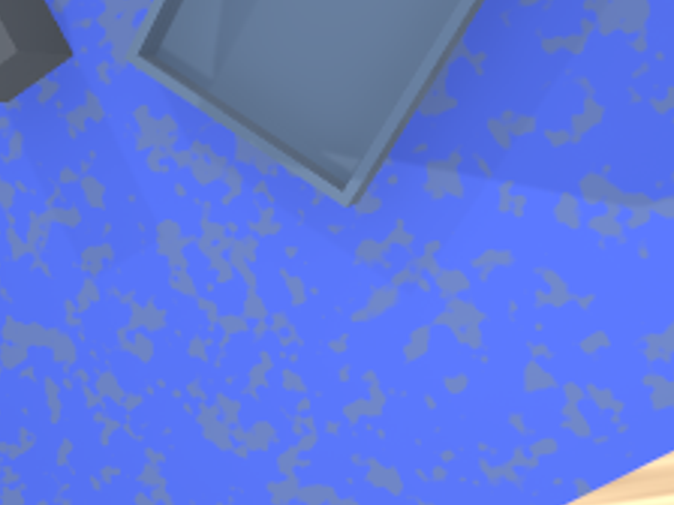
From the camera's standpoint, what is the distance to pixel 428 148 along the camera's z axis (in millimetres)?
266

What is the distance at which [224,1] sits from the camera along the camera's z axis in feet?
0.893

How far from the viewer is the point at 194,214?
11.43 inches

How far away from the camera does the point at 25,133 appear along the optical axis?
11.91 inches

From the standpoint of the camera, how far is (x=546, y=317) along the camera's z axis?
0.870 ft

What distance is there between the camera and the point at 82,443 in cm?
31.8

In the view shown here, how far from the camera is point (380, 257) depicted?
27.6 centimetres

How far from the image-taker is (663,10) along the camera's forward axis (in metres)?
0.243
